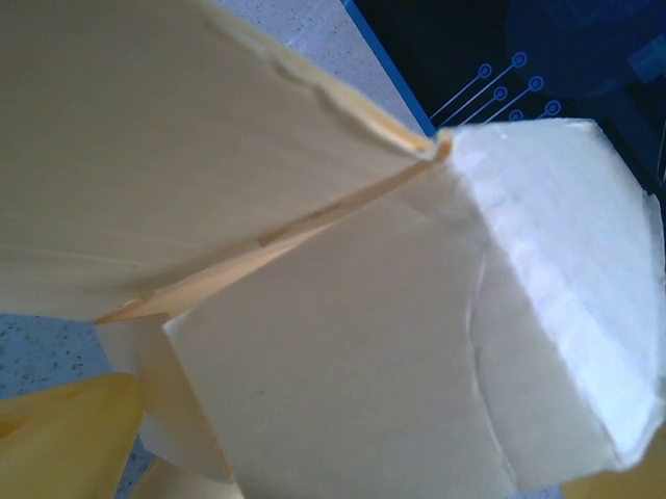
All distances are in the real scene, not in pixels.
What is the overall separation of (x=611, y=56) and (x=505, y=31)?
12.4 cm

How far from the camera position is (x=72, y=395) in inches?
3.11

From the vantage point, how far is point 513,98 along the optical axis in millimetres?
511

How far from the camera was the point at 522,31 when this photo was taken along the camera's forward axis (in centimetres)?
48.8

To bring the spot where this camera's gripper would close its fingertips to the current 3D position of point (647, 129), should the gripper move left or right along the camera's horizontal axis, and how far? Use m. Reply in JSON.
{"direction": "right", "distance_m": 0.340}

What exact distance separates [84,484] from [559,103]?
0.559m

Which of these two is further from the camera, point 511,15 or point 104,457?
point 511,15

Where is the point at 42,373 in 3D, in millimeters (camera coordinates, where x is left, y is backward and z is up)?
(135, -186, -58)

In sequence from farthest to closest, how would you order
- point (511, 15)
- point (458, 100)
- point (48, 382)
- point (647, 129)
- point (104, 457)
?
1. point (458, 100)
2. point (511, 15)
3. point (647, 129)
4. point (48, 382)
5. point (104, 457)

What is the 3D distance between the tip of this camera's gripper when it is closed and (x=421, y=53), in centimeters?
58.9

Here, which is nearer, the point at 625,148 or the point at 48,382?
the point at 48,382

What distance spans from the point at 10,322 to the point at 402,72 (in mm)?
571

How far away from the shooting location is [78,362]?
0.645 ft

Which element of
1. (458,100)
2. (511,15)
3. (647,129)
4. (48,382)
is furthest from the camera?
(458,100)

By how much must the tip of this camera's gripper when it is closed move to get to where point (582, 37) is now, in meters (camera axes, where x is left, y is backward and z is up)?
(-0.280, -0.359, 0.272)

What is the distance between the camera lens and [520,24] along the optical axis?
487mm

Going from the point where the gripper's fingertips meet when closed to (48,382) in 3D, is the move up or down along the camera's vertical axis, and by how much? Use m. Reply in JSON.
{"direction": "down", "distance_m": 0.028}

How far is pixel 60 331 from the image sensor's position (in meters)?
0.198

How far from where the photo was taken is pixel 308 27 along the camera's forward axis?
48.3 cm

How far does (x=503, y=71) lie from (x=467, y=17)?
0.286ft

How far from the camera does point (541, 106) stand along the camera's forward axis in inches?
19.40

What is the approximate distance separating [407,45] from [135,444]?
1.939 ft

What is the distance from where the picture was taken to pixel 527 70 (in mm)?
494

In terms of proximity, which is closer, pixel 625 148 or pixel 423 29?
pixel 625 148

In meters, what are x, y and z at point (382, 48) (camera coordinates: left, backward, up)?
(-0.075, -0.610, 0.304)

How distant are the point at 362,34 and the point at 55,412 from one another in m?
0.632

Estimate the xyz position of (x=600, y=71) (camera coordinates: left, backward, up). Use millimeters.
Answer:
(-300, -448, 199)
